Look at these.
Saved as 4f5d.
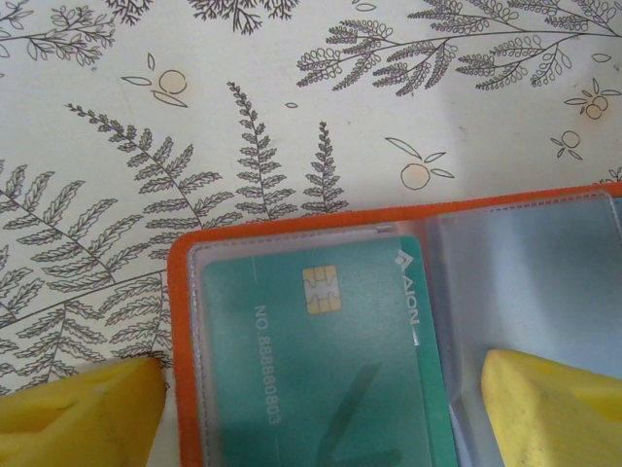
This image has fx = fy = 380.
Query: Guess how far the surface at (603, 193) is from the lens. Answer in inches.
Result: 4.2 inches.
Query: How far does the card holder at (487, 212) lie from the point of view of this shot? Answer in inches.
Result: 4.0 inches.
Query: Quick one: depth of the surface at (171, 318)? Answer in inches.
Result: 3.6 inches.
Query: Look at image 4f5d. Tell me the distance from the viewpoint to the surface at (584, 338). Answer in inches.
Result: 3.9 inches.
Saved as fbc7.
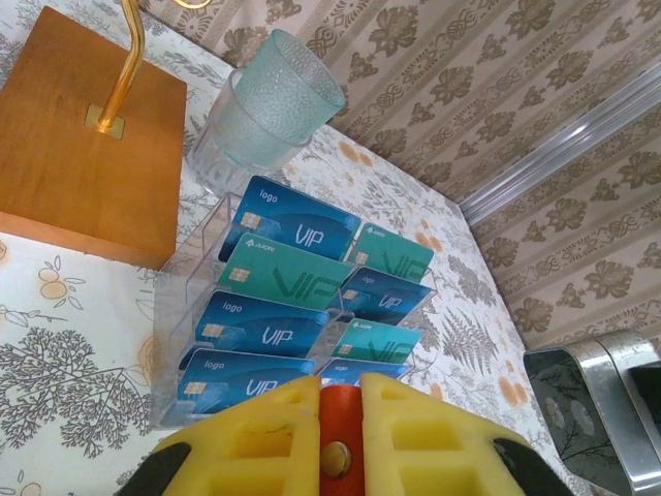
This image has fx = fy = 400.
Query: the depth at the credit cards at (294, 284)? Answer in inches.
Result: 10.2 inches.
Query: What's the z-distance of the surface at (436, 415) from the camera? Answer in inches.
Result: 2.8 inches.
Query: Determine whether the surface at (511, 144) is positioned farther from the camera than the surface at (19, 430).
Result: Yes.
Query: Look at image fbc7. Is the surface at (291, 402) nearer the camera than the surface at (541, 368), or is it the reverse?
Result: The surface at (291, 402).
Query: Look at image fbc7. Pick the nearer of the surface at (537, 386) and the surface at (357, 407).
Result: The surface at (357, 407).
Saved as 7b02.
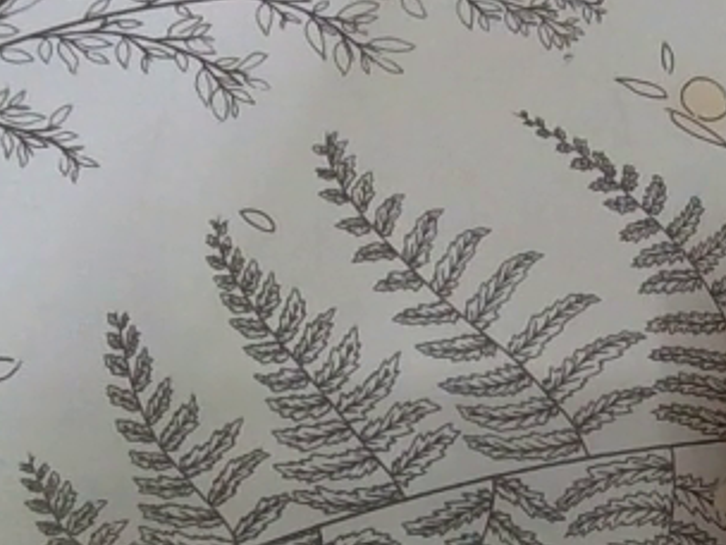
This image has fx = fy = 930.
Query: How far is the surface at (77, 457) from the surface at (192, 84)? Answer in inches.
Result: 2.1 inches.
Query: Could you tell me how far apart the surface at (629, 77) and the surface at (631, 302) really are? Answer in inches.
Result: 1.4 inches.
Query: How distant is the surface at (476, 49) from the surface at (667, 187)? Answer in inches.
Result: 1.4 inches.
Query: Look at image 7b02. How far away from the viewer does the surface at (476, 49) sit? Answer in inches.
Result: 5.5 inches.
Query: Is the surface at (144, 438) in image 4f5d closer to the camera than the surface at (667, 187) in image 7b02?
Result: Yes.
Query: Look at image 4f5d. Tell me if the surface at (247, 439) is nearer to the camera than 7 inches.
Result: Yes.
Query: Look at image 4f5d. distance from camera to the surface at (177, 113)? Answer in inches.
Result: 4.1 inches.
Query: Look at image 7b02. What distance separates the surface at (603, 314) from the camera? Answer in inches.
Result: 5.0 inches.
